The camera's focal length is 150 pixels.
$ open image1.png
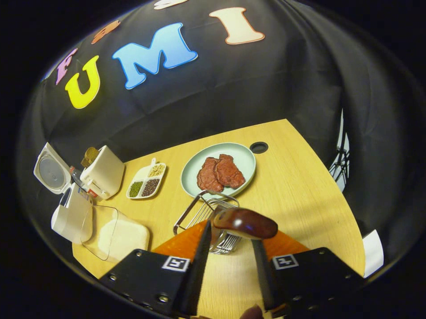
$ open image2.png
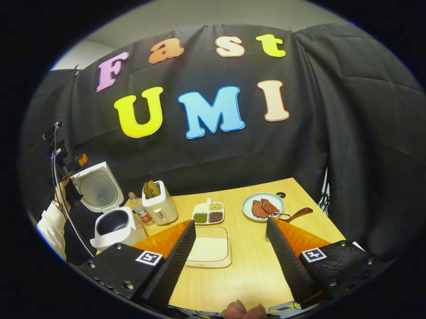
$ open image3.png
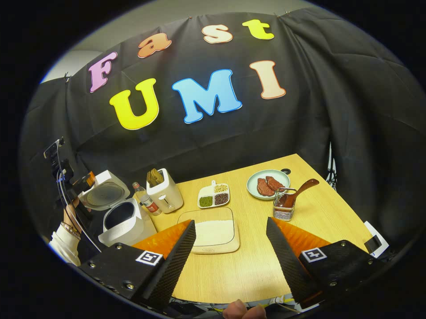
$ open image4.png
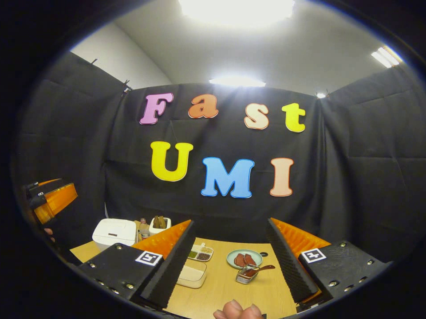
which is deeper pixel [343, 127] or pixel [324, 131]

Pixel [324, 131].

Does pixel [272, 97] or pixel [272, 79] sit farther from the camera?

Pixel [272, 79].

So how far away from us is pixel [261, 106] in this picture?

~100.1 cm.

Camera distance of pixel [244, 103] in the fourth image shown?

~101.7 cm.

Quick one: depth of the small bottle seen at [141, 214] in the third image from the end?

~56.6 cm.

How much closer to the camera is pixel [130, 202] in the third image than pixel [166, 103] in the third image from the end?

18.2 cm.

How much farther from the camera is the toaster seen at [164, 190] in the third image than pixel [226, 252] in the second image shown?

18.3 cm.

